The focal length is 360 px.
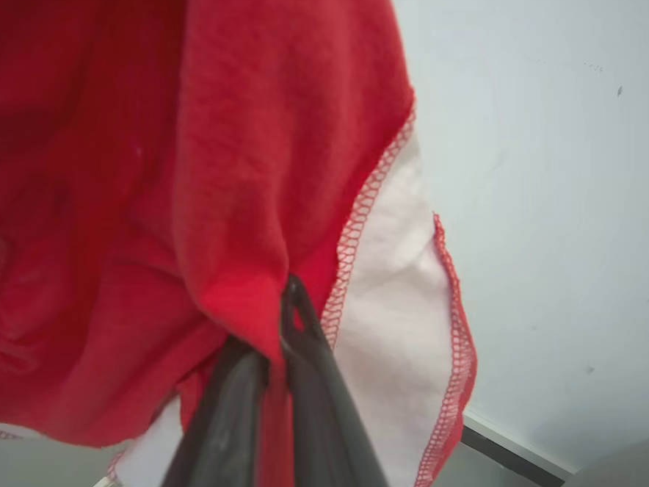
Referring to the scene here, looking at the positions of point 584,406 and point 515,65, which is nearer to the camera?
point 515,65

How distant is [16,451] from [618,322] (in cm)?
85.2

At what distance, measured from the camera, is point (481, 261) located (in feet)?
1.712

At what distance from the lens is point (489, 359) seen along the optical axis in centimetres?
55.6

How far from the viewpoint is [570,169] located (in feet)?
1.454

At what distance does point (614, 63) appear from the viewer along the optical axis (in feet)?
1.306

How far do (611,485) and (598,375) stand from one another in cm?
15.4

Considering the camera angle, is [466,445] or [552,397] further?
[466,445]

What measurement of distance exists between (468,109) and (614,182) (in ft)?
0.606

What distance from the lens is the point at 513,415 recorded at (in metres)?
0.563

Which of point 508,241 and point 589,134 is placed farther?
point 508,241

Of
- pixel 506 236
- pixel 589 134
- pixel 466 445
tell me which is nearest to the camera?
pixel 589 134

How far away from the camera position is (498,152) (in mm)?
475

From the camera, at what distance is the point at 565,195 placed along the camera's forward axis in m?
0.453

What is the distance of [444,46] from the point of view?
0.469m

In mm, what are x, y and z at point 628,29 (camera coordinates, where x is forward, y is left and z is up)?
(384, -307, 216)

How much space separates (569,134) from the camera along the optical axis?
17.10 inches

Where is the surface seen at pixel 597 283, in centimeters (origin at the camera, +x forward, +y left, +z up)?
(46.1, -34.0, -5.1)

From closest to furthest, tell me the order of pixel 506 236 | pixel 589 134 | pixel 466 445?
pixel 589 134 → pixel 506 236 → pixel 466 445

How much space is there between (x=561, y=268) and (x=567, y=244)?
33mm

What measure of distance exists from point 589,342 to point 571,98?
1.009 ft

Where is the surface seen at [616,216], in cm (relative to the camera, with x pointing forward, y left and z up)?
(43.4, -33.7, 3.1)

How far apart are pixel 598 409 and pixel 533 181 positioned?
33.6cm
